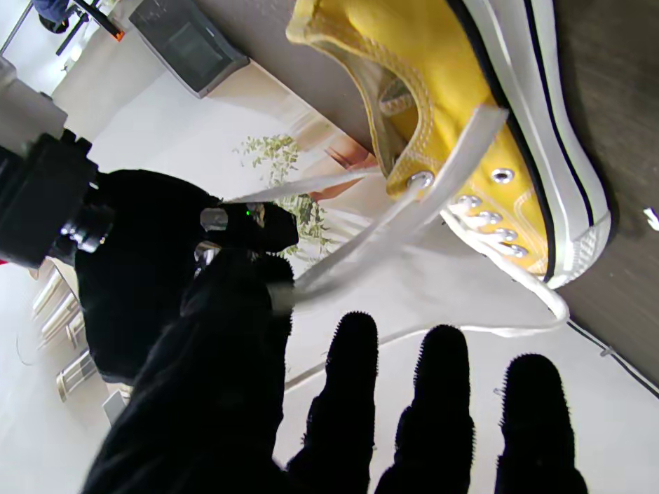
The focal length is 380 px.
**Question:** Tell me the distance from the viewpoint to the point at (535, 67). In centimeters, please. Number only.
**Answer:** 13.0

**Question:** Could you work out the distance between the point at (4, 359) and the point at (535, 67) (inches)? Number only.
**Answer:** 34.7

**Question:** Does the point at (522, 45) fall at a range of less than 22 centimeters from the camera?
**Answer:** Yes

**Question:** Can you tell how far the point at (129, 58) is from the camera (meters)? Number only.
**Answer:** 0.822

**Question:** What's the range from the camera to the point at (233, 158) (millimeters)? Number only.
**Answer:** 669

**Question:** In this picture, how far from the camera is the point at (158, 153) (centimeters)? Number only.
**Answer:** 71.9

